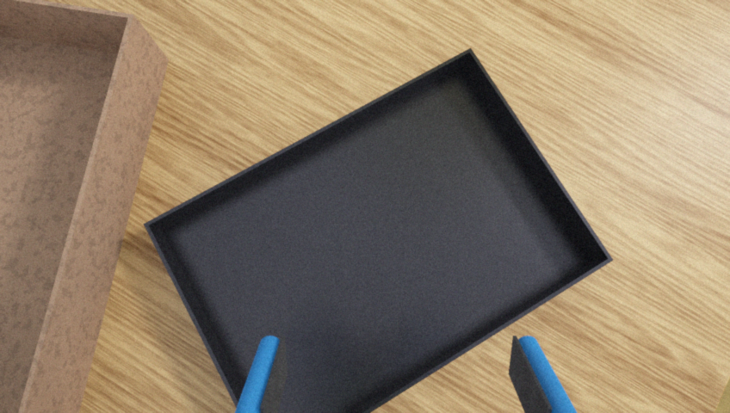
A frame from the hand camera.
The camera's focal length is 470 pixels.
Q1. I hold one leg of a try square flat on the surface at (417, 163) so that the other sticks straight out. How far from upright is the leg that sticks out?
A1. 0 deg

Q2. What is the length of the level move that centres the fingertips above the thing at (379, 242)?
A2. 4.9 centimeters

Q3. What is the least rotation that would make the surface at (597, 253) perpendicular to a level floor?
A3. 0 deg

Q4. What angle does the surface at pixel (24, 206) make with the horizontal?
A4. 0 deg

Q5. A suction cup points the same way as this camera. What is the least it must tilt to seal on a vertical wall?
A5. 79 deg

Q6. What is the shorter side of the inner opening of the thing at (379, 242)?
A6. 13.7 centimeters

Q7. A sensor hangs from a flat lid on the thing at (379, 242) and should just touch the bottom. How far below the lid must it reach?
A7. 1.8 centimeters

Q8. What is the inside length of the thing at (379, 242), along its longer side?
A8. 20.2 centimeters

